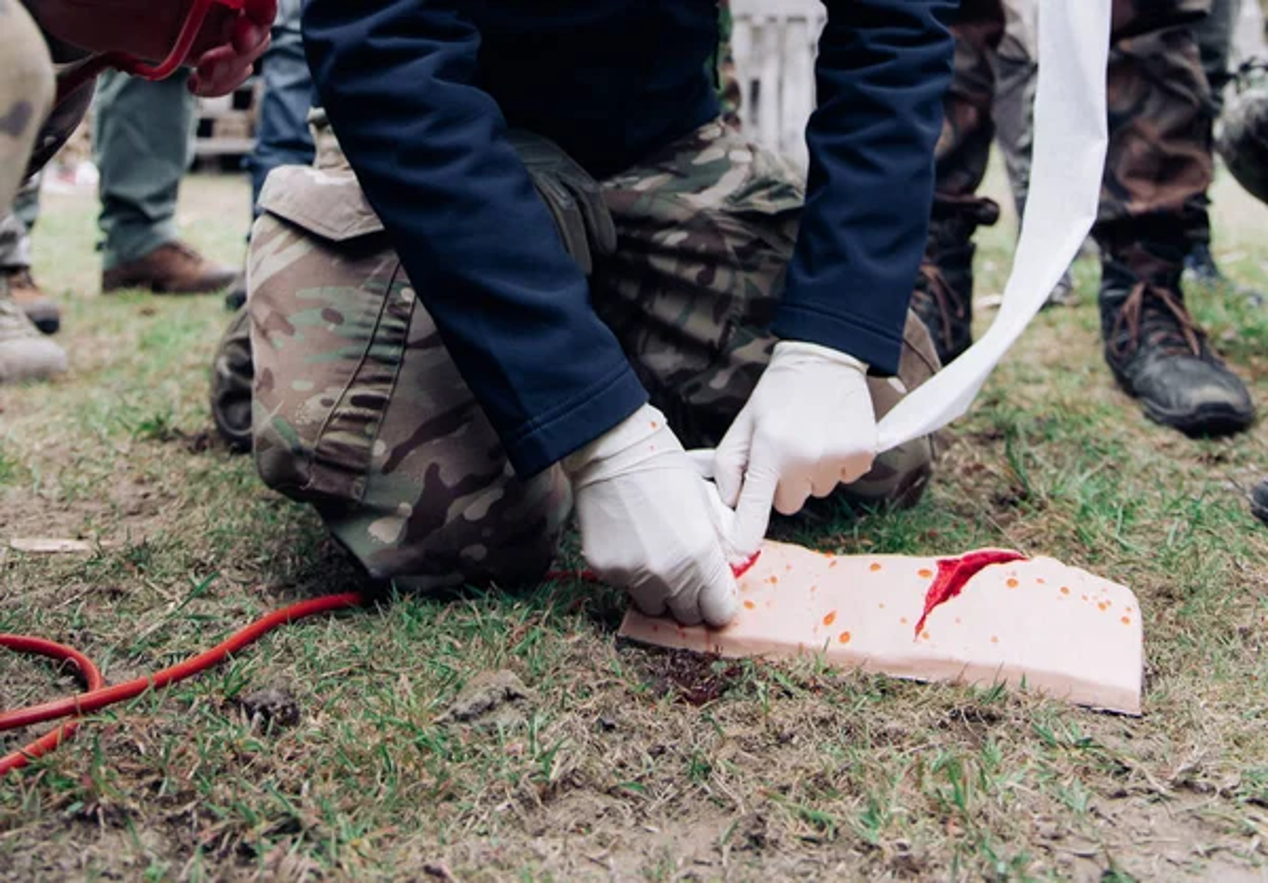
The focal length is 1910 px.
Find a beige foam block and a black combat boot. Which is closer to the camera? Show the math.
Beige foam block: pixel (952, 641), depth ≈ 154.9 cm
Black combat boot: pixel (1165, 347), depth ≈ 220.5 cm
Comparison: 154.9 < 220.5
Answer: beige foam block
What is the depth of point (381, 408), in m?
1.70
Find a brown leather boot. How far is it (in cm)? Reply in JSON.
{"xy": [170, 273], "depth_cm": 304.6}
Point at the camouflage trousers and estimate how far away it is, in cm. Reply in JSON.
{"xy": [425, 421], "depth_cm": 170.9}
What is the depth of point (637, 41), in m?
1.78
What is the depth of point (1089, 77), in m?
1.68
